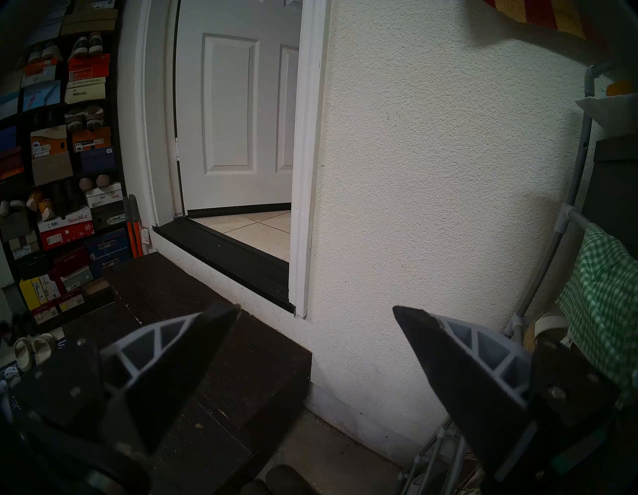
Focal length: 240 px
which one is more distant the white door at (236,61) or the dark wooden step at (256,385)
It would be the white door.
